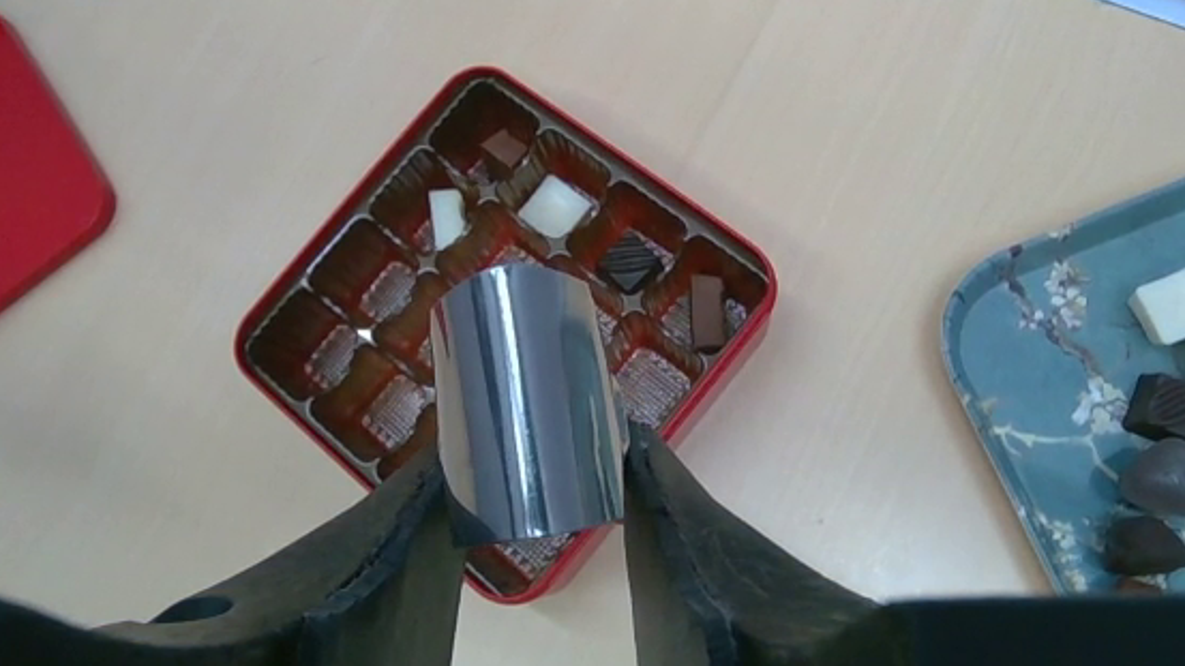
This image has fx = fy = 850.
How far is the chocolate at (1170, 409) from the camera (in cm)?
35.3
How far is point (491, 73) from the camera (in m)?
0.394
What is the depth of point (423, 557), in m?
0.100
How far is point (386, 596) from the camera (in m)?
0.082
